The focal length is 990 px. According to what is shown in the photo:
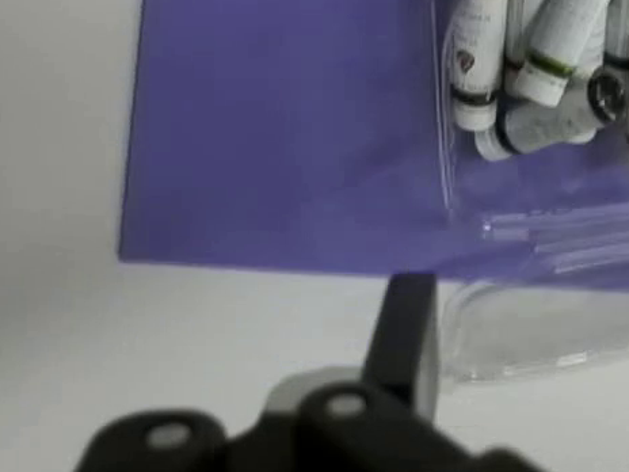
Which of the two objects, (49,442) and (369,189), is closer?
(369,189)

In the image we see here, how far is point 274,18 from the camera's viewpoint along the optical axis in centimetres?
45.6

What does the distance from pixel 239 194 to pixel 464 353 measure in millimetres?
186

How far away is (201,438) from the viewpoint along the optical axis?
0.371ft

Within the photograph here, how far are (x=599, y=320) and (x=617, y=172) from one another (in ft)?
0.39

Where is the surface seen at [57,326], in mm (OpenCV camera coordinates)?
(-131, 47, 567)

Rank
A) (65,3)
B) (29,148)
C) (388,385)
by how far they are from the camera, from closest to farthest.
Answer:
(388,385), (65,3), (29,148)

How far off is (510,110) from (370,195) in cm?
9.5

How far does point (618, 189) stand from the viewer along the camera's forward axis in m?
0.54

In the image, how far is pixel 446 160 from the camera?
20.30 inches

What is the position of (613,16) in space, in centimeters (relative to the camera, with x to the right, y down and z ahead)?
(13.5, -10.0, 43.5)

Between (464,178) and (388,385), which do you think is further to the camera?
(464,178)

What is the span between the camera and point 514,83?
1.482 ft

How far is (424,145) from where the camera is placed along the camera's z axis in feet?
1.67

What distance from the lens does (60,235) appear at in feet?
1.73

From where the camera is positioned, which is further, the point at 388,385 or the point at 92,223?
the point at 92,223

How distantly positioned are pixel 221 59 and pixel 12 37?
0.09m

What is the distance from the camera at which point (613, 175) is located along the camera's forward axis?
532 millimetres

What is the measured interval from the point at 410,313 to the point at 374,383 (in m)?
0.02

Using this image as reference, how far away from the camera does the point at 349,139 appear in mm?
502

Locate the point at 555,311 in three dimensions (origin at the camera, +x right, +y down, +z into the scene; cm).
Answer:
(14.7, 4.7, 59.7)

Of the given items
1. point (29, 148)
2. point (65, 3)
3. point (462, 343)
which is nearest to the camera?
point (65, 3)

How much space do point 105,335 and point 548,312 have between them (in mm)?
253
